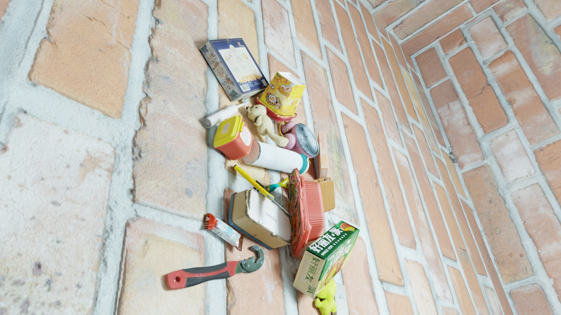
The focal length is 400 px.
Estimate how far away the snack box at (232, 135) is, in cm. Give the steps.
Opposite edges: (233, 116), (233, 160)
Physical size: about 11.1 cm
Size in the image = 160 - 116 = 44 px
Depth = focal length * physical size / size in the image = 400 * 11.1 / 44 = 100.9 cm
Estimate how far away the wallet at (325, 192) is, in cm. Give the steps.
Opposite edges: (320, 178), (333, 209)
Physical size: about 10.2 cm
Size in the image = sqrt((333 - 320)^2 + (209 - 178)^2) = 34 px
Depth = focal length * physical size / size in the image = 400 * 10.2 / 34 = 120.0 cm
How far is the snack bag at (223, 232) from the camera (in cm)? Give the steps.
Opposite edges: (204, 219), (242, 243)
Physical size: about 9.8 cm
Size in the image = sqrt((242 - 204)^2 + (243 - 219)^2) = 45 px
Depth = focal length * physical size / size in the image = 400 * 9.8 / 45 = 87.1 cm
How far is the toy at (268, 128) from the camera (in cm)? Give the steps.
Opposite edges: (252, 105), (281, 147)
Physical size: about 14.6 cm
Size in the image = sqrt((281 - 252)^2 + (147 - 105)^2) = 51 px
Depth = focal length * physical size / size in the image = 400 * 14.6 / 51 = 114.5 cm
